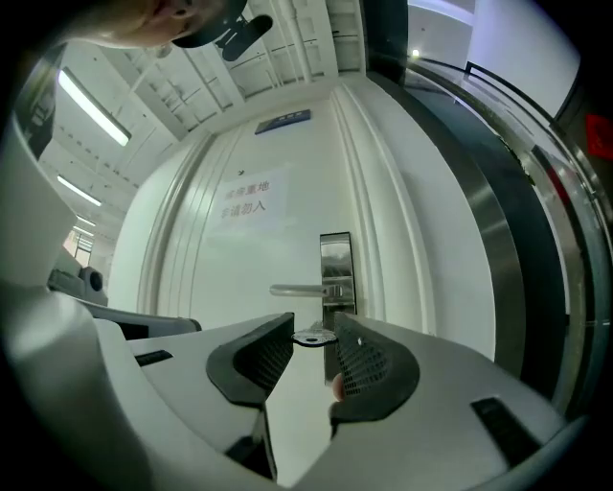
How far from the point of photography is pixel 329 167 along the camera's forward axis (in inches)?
15.59

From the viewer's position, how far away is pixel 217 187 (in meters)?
0.506

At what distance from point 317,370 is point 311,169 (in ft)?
1.678

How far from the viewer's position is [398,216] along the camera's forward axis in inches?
9.70

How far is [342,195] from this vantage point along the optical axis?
35.3 cm

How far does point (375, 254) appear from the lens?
25.1 cm

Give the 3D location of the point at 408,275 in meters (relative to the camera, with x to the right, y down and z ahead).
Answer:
(0.167, 0.053, 0.210)

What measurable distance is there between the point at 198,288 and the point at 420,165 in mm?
712

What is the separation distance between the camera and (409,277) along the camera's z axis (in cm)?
20.9

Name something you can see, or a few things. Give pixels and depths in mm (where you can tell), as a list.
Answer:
- small flat key [311,337]
- lock plate [335,264]: 292 mm

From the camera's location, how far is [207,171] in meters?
0.589

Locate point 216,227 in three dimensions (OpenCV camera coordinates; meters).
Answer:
(-0.301, -0.054, 0.429)

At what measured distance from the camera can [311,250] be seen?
32.5 cm

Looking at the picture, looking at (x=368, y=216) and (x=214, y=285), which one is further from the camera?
(x=214, y=285)

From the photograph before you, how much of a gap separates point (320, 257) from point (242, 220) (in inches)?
10.30

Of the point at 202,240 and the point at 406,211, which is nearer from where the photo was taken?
the point at 406,211

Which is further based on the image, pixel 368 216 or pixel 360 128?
pixel 360 128

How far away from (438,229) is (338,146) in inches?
15.11
